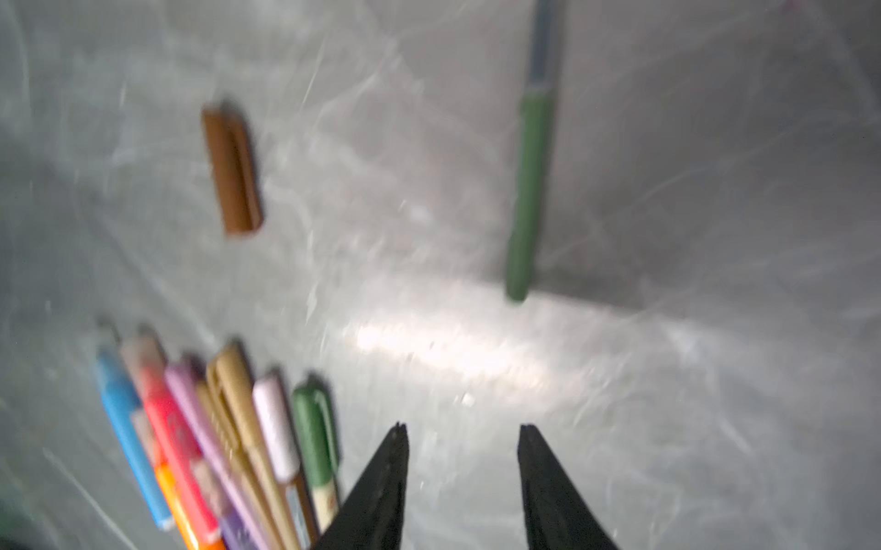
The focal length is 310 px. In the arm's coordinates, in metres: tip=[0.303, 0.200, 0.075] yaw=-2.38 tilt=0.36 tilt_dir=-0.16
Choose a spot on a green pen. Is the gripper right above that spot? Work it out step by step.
Green pen: pixel (313, 422)
Where the gripper would land: (483, 348)
Error right in the picture ≈ -0.094 m
Error up in the picture ≈ -0.046 m
Picture right, in the arm's axes = (cos(yaw), sin(yaw)) = (cos(-2.38), sin(-2.38)) = (-0.724, -0.690)
Picture up, in the arm's axes = (-sin(yaw), cos(yaw)) = (0.690, -0.724)
Move = error right × picture right + error up × picture up = -0.094 × (-0.724, -0.690) + (-0.046) × (0.690, -0.724) = (0.036, 0.098) m
New position = tip + move = (0.303, 0.200) + (0.036, 0.098) = (0.339, 0.298) m
Distance to move = √(0.036² + 0.098²) = 0.104 m
Lined up (within 0.02 m)? 0.104 ≥ 0.02, so no
